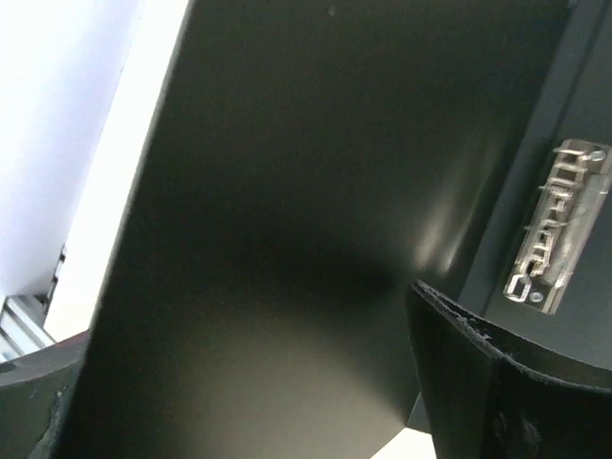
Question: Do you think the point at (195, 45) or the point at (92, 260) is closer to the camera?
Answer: point at (195, 45)

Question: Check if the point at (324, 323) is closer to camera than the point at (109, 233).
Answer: Yes

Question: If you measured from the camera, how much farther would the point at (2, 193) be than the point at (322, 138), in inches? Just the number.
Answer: 14

